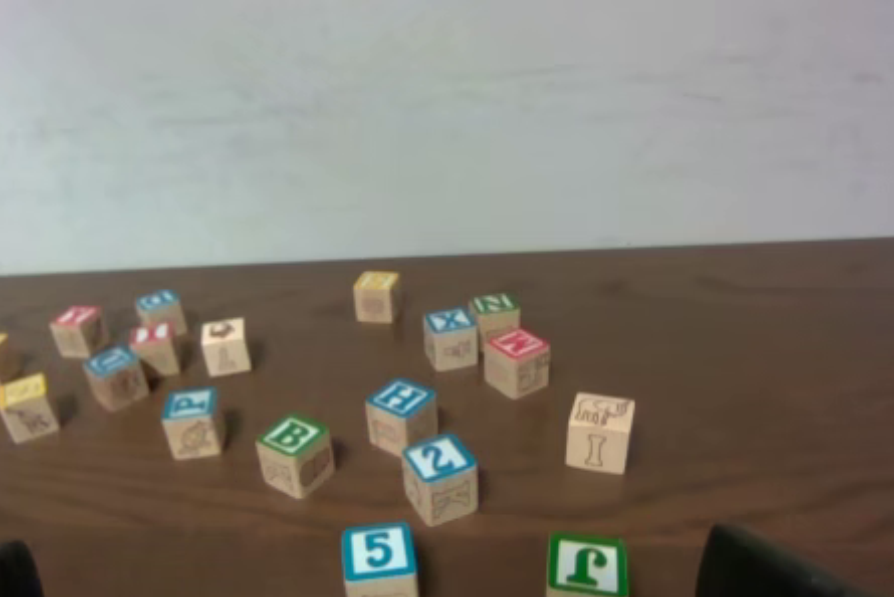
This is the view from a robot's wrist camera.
Scanning the picture left to right like English text, which would you reach first, the blue-edged cube near (404,403) or the small cube near (599,423)?
the blue-edged cube
If you rotated the image a full 360 degrees, which side of the blue-edged cube near (404,403) would the block near (587,585) be on, left or right?
right
Because of the block near (587,585), which side of the frame is the risky lane, right or left?
right
